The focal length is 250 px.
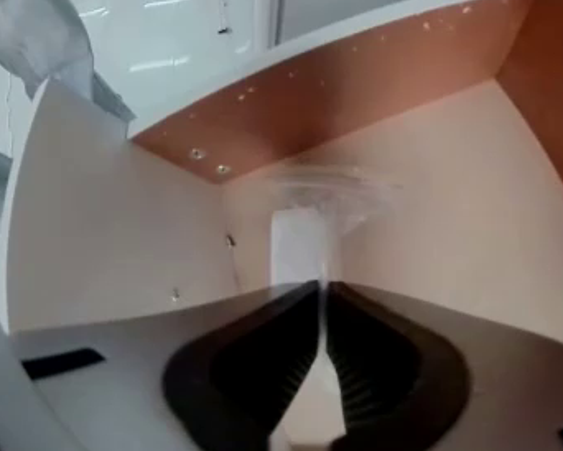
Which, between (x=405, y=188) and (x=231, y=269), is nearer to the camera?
(x=405, y=188)

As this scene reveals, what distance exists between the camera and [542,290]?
0.124 m

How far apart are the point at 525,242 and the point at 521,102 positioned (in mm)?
116

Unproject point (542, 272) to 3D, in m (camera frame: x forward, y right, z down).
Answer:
(0.126, 0.185, 0.048)

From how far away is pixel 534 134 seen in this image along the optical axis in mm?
129

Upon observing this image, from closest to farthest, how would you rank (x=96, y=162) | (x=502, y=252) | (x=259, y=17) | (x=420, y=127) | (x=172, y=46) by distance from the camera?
(x=96, y=162) → (x=502, y=252) → (x=420, y=127) → (x=259, y=17) → (x=172, y=46)

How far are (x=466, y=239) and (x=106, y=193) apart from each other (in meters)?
0.230

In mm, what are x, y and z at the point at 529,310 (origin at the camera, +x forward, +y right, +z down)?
(128, 171, 74)

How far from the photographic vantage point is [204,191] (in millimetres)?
205

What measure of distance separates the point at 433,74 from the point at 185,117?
6.68 inches

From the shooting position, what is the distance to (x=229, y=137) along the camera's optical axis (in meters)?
0.161

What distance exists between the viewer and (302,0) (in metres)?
0.335

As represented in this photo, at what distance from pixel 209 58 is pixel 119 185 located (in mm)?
915

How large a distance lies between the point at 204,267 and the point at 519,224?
0.234m

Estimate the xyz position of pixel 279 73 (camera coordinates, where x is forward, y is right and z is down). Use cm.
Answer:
(11.5, -0.4, -7.9)

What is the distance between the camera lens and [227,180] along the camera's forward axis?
220mm

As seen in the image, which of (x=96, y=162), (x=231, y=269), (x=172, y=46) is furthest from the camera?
(x=172, y=46)

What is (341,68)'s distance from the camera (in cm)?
11.7

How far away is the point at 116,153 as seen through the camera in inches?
5.18

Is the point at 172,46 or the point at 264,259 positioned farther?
the point at 172,46

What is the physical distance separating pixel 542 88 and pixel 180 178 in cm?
28.3

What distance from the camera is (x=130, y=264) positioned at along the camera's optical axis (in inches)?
5.11

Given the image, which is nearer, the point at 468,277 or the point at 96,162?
the point at 96,162
